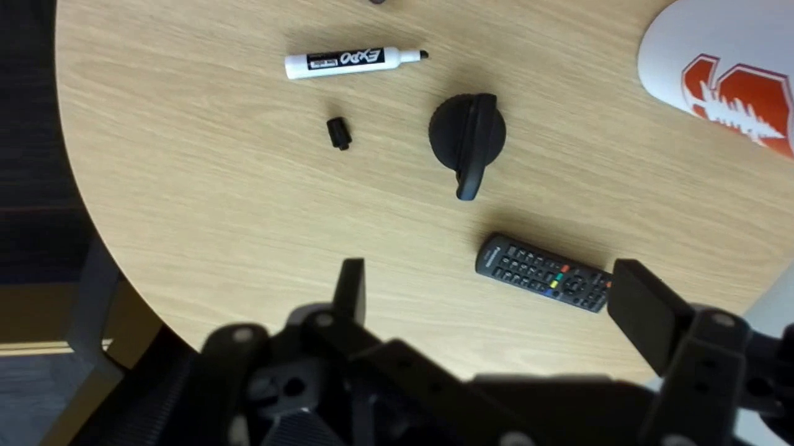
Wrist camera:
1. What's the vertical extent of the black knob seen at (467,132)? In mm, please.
62 millimetres.
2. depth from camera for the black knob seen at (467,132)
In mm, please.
386 millimetres.
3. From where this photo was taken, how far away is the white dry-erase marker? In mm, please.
370 millimetres.
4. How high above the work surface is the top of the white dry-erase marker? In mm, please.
19 millimetres.
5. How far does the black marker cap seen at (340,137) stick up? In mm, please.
15 millimetres.
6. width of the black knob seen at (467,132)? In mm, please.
64 millimetres.
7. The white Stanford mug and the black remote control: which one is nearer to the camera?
The white Stanford mug.
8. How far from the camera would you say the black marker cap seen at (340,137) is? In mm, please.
404 millimetres.
